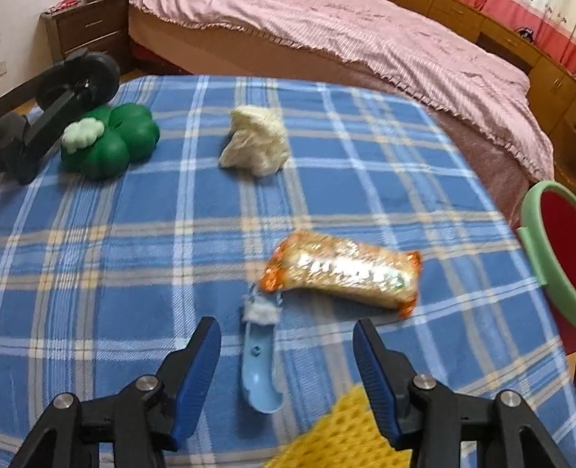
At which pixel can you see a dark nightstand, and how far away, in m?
[87, 35], 1.027 m

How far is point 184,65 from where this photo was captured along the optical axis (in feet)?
3.705

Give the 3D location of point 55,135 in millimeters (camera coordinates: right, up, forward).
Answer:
(-220, 96, 214)

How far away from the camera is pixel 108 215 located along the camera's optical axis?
200 millimetres

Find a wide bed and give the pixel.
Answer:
[343, 35]

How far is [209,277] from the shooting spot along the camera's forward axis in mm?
186

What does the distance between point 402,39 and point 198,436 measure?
128.4cm

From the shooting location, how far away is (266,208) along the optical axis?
0.227 metres

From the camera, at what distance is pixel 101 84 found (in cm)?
24.4

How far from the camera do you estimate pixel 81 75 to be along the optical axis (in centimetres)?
22.9

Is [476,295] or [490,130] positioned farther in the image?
[490,130]

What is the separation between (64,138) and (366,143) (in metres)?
0.286

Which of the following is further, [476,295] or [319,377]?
[476,295]

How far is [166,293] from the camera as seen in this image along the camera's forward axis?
6.86 inches

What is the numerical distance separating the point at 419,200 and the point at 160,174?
23.0 cm

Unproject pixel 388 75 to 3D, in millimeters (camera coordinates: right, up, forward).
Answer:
(269, 430, 704)

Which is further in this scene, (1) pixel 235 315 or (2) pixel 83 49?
(2) pixel 83 49

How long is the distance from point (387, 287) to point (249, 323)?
8.6cm

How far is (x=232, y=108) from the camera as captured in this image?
30.3 cm
